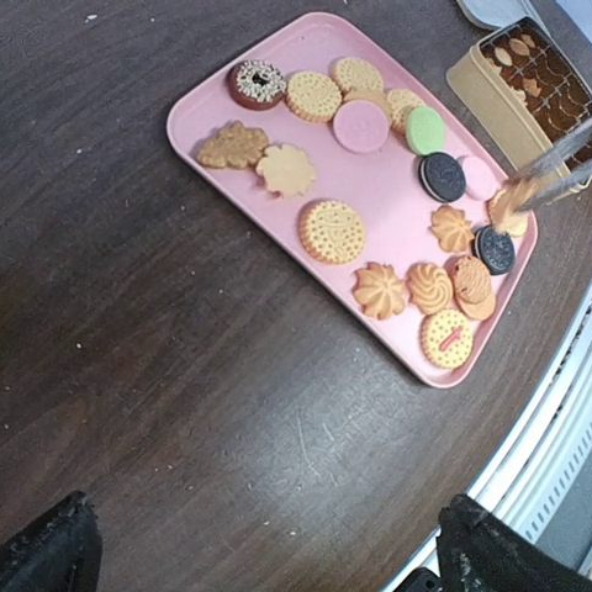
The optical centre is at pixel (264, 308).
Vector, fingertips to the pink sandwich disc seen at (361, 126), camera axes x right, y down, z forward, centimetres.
(7.7, -19.8, 21.1)

